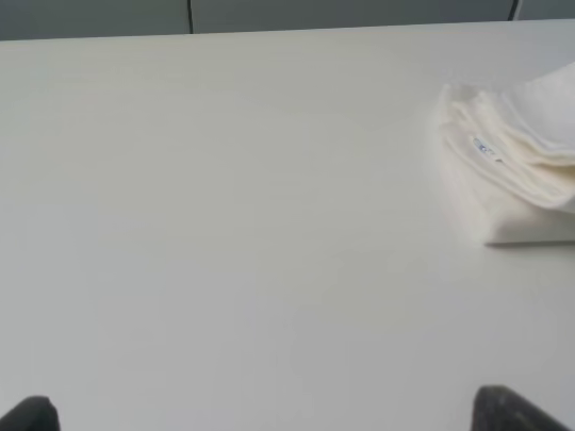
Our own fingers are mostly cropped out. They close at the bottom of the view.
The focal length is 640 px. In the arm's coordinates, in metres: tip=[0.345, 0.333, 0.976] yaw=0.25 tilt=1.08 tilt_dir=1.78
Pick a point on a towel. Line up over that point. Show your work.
Towel: at (518, 161)
Where the gripper would land: below the image
Gap right in the image ≈ 0.221 m
Gap up in the image ≈ 0.302 m
Image right, in the arm's axes = (cos(yaw), sin(yaw)) = (cos(0.25), sin(0.25)) = (0.969, 0.247)
Image up, in the arm's axes = (-sin(yaw), cos(yaw)) = (-0.247, 0.969)
Move = gap right × image right + gap up × image up = 0.221 × (0.969, 0.247) + 0.302 × (-0.247, 0.969) = (0.140, 0.347) m
Target = tip + move = (0.345, 0.333) + (0.140, 0.347) = (0.485, 0.680) m
Length of the move = √(0.140² + 0.347²) = 0.374 m
Lined up already (within 0.02 m)? 0.374 ≥ 0.02, so no
